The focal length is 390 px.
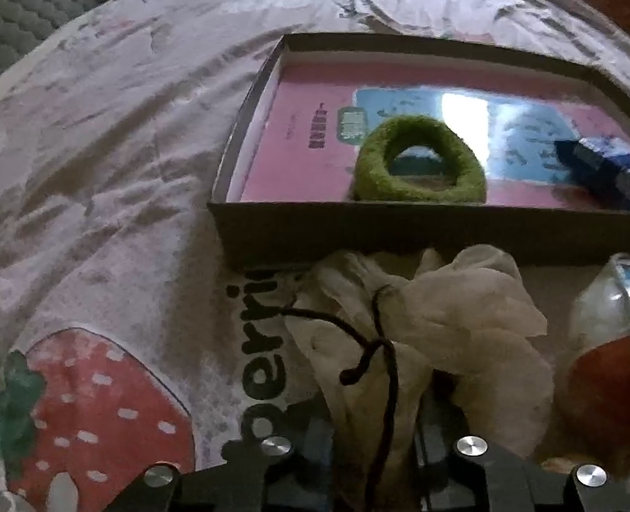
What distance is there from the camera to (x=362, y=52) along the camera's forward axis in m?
0.298

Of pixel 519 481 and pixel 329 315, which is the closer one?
pixel 519 481

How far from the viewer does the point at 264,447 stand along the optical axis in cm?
7.9

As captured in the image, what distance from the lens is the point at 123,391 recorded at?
0.127 meters

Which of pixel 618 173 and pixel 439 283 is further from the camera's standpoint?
pixel 618 173

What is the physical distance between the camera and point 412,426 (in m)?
0.084

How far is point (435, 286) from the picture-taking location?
10.5 cm

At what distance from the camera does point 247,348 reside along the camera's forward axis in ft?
0.466

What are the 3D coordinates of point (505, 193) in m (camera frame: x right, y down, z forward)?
(0.100, -0.034, 0.186)

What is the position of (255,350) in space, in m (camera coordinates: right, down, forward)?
(-0.023, 0.035, 0.141)

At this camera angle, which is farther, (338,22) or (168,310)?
(338,22)

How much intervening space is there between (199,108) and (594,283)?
266 millimetres

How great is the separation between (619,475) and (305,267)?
0.476 ft

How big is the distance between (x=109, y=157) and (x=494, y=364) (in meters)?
0.254

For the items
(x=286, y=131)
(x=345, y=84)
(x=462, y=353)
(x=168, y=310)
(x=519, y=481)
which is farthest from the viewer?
(x=345, y=84)

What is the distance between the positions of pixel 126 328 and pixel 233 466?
0.097 meters

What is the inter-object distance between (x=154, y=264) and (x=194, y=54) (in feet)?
0.860

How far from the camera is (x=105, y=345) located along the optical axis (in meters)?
0.140

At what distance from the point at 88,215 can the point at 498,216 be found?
0.703ft

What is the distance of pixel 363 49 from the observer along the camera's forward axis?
0.973ft

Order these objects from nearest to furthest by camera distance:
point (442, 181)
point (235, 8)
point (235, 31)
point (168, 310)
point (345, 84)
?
point (168, 310)
point (442, 181)
point (345, 84)
point (235, 31)
point (235, 8)

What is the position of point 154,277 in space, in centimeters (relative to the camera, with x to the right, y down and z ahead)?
(-7.4, 0.9, 16.7)

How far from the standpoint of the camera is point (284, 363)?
0.137 meters
